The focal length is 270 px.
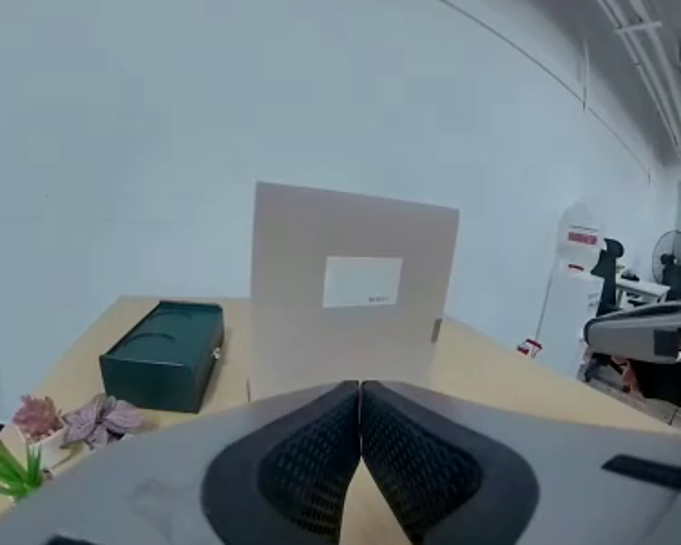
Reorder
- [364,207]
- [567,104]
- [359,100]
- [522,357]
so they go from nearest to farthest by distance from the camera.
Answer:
[364,207] → [522,357] → [359,100] → [567,104]

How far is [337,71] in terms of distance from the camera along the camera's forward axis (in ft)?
2.648

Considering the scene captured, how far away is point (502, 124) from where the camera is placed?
1.121 m

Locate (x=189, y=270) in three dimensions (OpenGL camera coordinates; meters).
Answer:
(-0.478, 0.000, -0.810)

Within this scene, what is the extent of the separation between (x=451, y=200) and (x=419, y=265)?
936mm

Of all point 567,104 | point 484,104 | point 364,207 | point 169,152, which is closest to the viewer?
point 364,207

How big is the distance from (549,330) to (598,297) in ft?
1.374

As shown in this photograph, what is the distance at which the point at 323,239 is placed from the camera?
0.261 m

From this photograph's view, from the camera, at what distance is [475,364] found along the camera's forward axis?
1.818ft

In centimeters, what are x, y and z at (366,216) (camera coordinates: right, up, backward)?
(2.6, 5.7, -27.1)

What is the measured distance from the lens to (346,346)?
301mm

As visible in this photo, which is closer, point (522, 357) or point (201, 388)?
point (201, 388)

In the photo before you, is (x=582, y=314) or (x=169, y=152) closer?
(x=169, y=152)

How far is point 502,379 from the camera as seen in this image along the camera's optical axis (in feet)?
1.622

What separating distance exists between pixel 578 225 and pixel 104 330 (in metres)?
2.274

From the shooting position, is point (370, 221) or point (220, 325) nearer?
point (370, 221)

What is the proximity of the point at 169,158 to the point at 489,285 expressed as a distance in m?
1.485

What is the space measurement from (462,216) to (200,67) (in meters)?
1.163

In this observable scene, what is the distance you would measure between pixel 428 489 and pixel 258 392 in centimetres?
24.6

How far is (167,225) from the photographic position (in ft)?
2.474

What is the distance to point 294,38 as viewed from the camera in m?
0.727

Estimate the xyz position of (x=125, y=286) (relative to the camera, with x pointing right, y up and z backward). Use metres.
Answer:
(-0.676, -0.056, -0.747)

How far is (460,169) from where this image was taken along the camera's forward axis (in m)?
1.085
